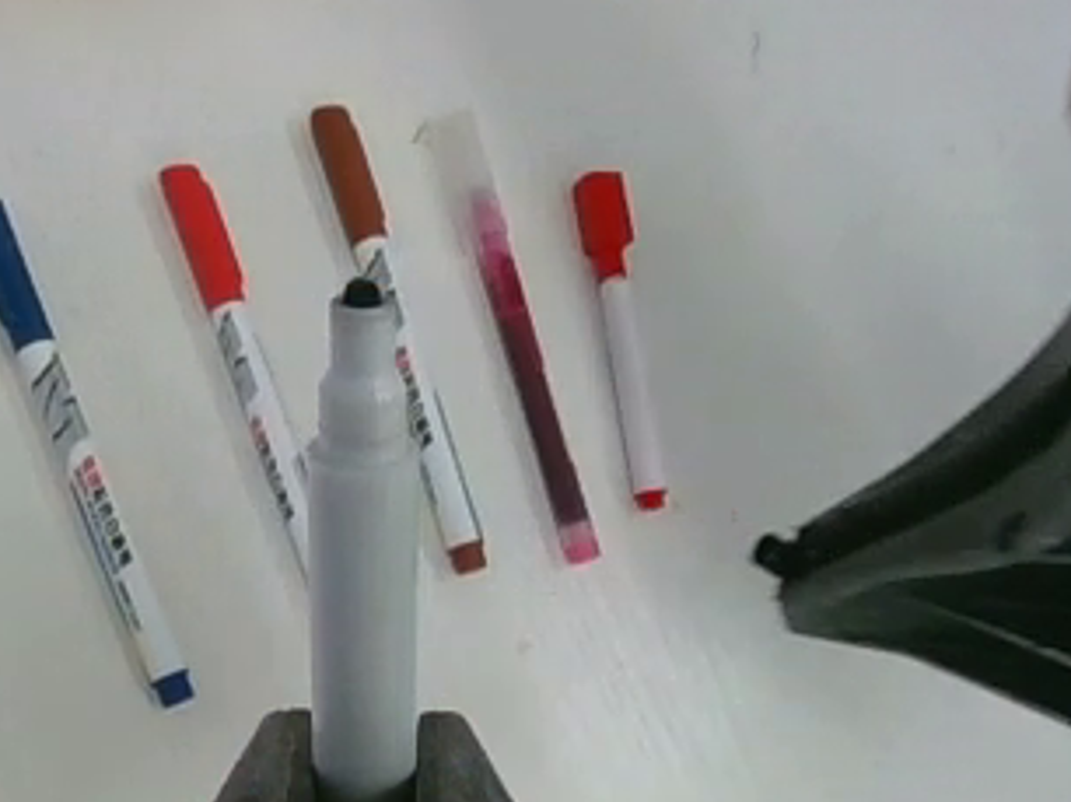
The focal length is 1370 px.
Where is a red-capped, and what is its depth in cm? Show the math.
Pixel: (194, 204)
Endpoints: (179, 167), (228, 302)
Size in pixels = √((228 - 179)² + (302 - 167)²) = 144 px
Real size ≈ 4.0 cm
Depth = focal length × real size / size in pixels = 1370 × 4.0 / 144 = 38.1 cm
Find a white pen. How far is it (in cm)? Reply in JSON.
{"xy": [362, 572], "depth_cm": 10.8}
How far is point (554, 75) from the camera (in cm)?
43.5
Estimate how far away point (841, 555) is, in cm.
29.7
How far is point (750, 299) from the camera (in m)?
0.441
